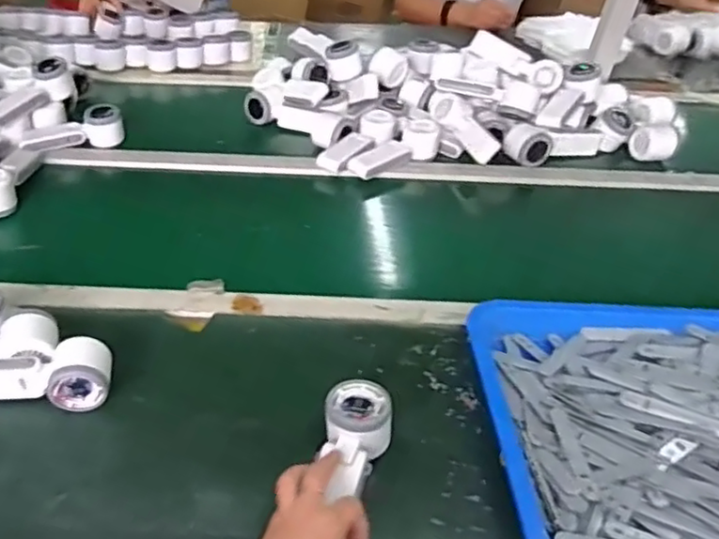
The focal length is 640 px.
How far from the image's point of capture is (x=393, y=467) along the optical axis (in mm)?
586

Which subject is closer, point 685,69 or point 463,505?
point 463,505

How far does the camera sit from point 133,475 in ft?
1.79

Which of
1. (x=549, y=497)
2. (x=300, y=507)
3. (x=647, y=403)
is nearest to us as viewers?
(x=300, y=507)

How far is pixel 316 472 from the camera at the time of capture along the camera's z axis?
50.9 cm

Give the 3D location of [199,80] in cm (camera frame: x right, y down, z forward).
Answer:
(-33.2, -38.8, 128.2)

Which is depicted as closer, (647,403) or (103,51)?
(647,403)

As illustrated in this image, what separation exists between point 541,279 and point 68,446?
140.7cm

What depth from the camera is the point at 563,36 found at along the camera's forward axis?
57.65 inches

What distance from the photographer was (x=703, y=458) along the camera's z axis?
1.996 ft

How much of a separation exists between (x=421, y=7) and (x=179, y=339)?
148.2cm

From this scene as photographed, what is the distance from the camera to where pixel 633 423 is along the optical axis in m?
0.63

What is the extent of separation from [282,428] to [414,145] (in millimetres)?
578

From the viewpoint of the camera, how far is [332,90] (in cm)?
109.4

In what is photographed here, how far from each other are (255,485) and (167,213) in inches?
29.94

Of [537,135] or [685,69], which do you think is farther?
[685,69]

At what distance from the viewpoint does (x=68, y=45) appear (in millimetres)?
1181

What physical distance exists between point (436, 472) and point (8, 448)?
0.39 metres

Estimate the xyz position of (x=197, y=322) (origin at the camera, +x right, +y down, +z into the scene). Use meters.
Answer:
(-0.183, 0.060, 0.692)

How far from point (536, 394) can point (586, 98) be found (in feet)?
2.23

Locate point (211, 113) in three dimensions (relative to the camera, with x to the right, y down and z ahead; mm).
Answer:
(-303, -314, 1258)

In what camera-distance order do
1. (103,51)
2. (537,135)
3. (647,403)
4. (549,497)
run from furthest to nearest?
(103,51)
(537,135)
(647,403)
(549,497)

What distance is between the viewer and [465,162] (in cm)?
106.3
